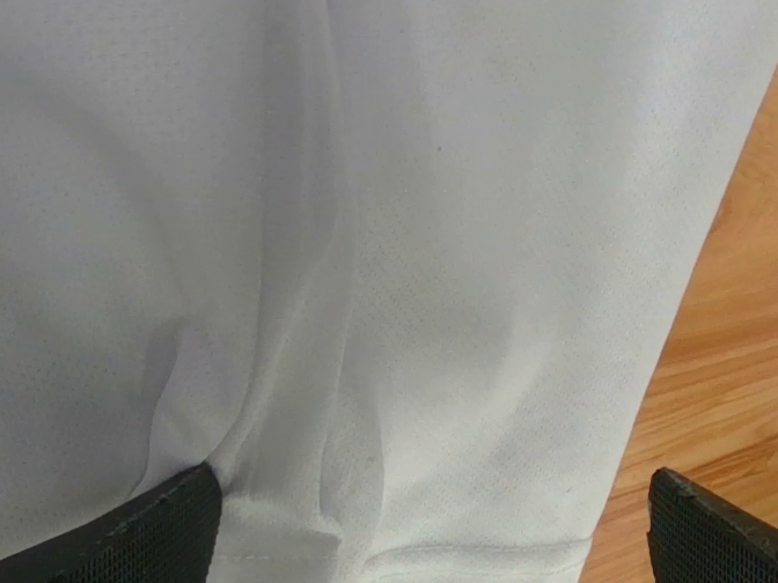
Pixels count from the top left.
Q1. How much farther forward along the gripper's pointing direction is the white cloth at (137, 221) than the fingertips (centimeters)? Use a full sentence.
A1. The along-axis distance from the fingertips to the white cloth at (137, 221) works out to 1.4 centimetres.

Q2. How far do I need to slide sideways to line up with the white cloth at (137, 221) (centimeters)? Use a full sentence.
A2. The sideways correction needed to align the end effector with the white cloth at (137, 221) is 4.6 centimetres to the left.

